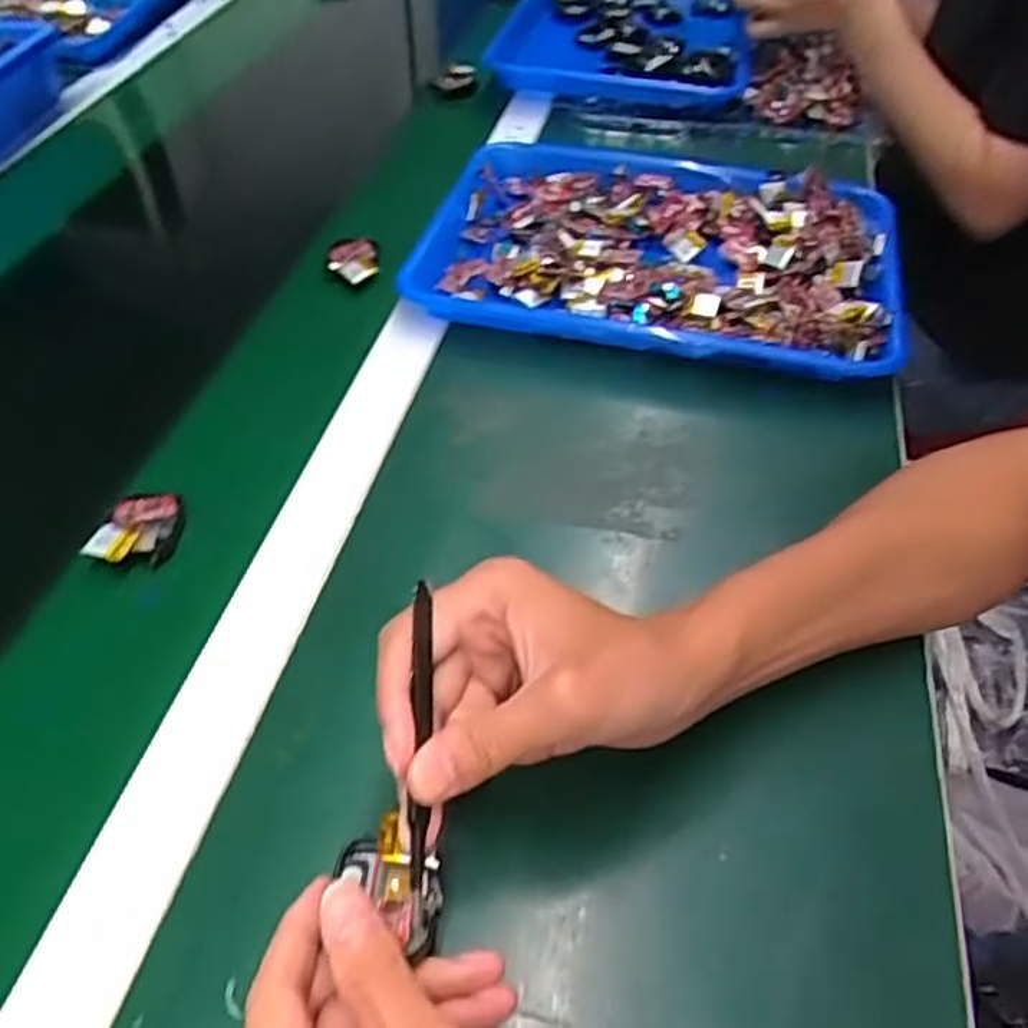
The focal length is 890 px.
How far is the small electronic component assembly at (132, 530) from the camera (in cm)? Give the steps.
Endpoints: (81, 547), (176, 547)
True size ≈ 5.0 cm
Size in pixels = 176 − 81 = 95 px
Depth = focal length × true size / size in pixels = 890 × 5.0 / 95 = 46.8 cm
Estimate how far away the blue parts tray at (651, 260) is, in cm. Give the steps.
Endpoints: (403, 263), (905, 337)
True size ≈ 37.8 cm
Size in pixels = √((905 − 403)² + (337 − 263)²) = 507 px
Depth = focal length × true size / size in pixels = 890 × 37.8 / 507 = 66.4 cm
